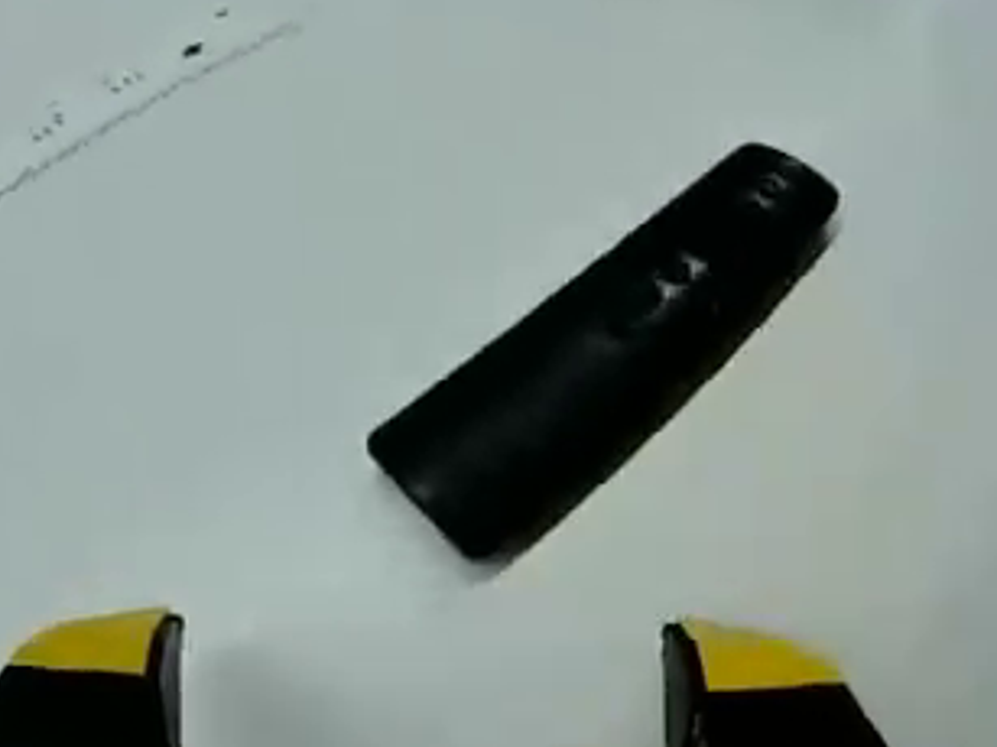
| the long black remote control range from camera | 6 inches |
